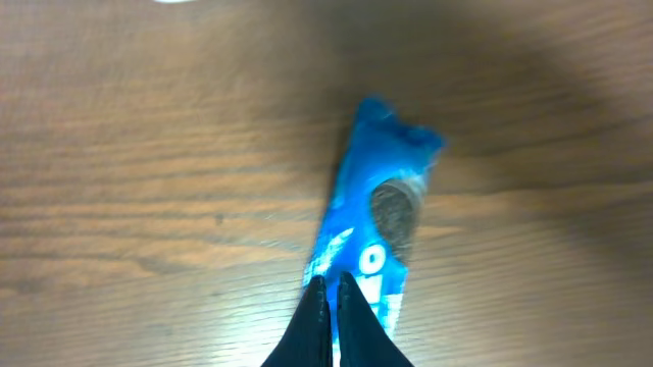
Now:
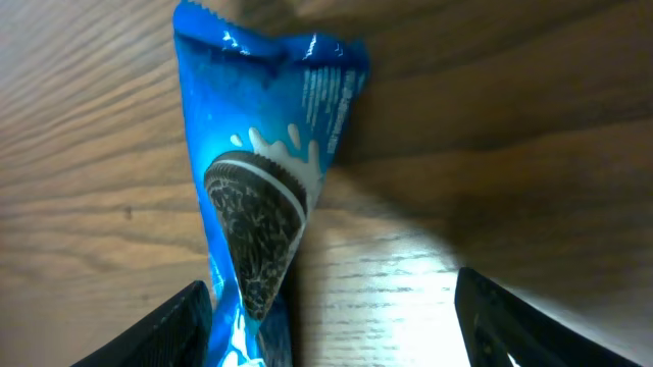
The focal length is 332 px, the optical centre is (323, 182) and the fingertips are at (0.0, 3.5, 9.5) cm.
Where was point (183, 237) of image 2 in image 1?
[278, 239]
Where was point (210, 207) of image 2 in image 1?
[364, 208]
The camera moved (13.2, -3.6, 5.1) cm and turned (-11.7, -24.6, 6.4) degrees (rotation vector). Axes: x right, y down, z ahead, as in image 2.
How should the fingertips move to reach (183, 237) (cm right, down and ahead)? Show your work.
Match in image 1: (278, 239)
Lens distortion: small
Without the rotation = (278, 239) rotated by (11.7, 24.6, -6.4) degrees = (427, 167)
Parallax in x = 427 - 183 = 244 px
Pixels from centre = 427 - 323 = 104 px
Depth = (focal length · move right - pixels from centre · move ahead) / parallax = (332 · 13.2 - 104 · 5.1) / 244 = (4382.4 - 530.4) / 244 = 3852 / 244 = 15.8 cm
Right of the camera = (x - centre x) · depth / focal length = (183 - 323) · 15.8 / 332 = -6.7 cm
Down from the camera = (y - centre y) · depth / focal length = (237 - 182) · 15.8 / 332 = 2.6 cm
From the fingertips = (right, down, depth) - fingertips = (-6.7, 2.6, 15.8) - (0.0, 3.5, 9.5) = (-6.7, -0.9, 6.3) cm
Between the fingers? no
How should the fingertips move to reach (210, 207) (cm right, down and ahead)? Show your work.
Match in image 1: (364, 208)
Lens distortion: small
Without the rotation = (364, 208) rotated by (11.7, 24.6, -6.4) degrees = (528, 123)
Parallax in x = 528 - 210 = 318 px
Pixels from centre = 528 - 323 = 205 px
Depth = (focal length · move right - pixels from centre · move ahead) / parallax = (332 · 13.2 - 205 · 5.1) / 318 = (4382.4 - 1045.5) / 318 = 3336.9 / 318 = 10.5 cm
Right of the camera = (x - centre x) · depth / focal length = (210 - 323) · 10.5 / 332 = -3.6 cm
Down from the camera = (y - centre y) · depth / focal length = (207 - 182) · 10.5 / 332 = 0.8 cm
From the fingertips = (right, down, depth) - fingertips = (-3.6, 0.8, 10.5) - (0.0, 3.5, 9.5) = (-3.6, -2.7, 1.0) cm
Between the fingers? no
